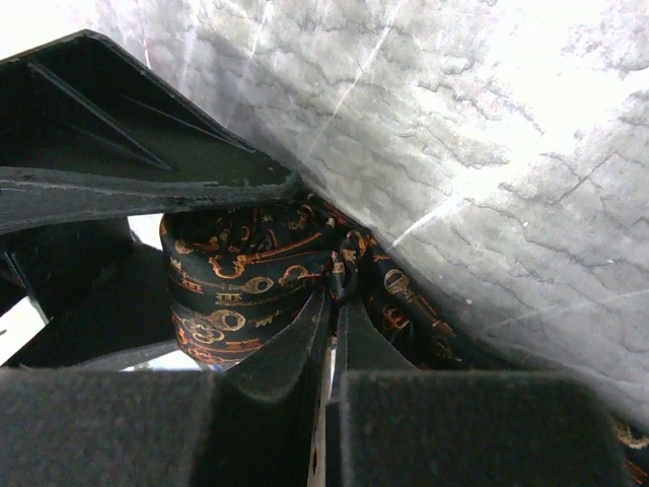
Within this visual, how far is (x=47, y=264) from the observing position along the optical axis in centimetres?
16.9

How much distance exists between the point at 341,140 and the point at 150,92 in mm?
65

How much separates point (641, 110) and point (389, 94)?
2.13 inches

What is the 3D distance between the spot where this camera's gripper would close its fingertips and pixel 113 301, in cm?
10.1

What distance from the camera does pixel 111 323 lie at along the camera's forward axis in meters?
0.181

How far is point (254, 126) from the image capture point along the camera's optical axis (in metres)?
0.160

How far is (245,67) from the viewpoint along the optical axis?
0.145m

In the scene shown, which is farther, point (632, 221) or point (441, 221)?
point (441, 221)

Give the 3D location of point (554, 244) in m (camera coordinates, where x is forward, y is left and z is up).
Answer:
(0.091, -0.049, 0.000)

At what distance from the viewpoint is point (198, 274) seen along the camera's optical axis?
133mm

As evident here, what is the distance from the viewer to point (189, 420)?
32mm

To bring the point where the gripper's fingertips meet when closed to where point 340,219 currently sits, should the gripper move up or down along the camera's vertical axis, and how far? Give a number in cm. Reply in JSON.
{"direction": "up", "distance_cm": 2.6}

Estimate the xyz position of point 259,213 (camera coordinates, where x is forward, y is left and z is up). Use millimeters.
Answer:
(143, 21, 10)

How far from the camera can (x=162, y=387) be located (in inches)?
1.33

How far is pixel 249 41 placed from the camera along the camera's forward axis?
137mm

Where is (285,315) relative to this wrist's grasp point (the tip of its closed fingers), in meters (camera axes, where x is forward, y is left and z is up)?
(-0.012, 0.017, -0.004)

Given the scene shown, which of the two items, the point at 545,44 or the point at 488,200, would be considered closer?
the point at 545,44

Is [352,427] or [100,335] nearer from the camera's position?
[352,427]

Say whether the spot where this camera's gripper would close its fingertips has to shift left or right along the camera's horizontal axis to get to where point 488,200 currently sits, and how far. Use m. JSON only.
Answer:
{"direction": "right", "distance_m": 0.033}

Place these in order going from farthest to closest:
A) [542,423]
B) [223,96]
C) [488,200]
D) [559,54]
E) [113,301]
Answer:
[113,301] > [223,96] > [488,200] > [559,54] > [542,423]

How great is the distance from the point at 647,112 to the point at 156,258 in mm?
190

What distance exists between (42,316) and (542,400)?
0.196m

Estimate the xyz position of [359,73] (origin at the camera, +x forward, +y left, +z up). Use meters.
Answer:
(0.109, -0.009, 0.042)

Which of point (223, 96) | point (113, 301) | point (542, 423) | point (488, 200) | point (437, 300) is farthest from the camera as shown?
point (113, 301)

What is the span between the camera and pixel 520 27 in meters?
0.075

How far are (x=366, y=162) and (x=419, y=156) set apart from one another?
2.0 cm

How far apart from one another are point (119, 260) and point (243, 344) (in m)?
0.095
